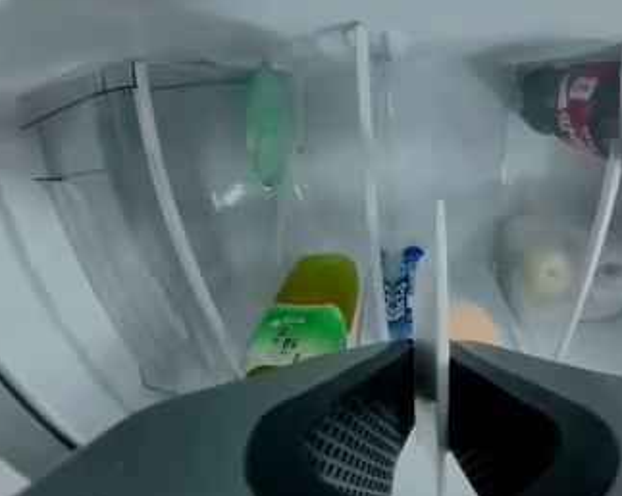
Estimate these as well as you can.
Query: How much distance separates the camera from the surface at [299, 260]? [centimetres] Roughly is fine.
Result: Estimated at 52cm.
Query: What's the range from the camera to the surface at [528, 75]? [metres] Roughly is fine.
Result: That's 0.28m.
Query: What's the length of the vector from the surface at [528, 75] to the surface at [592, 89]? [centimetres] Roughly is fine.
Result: It's about 17cm.
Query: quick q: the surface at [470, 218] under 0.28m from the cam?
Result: No.
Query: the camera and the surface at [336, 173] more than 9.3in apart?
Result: Yes.
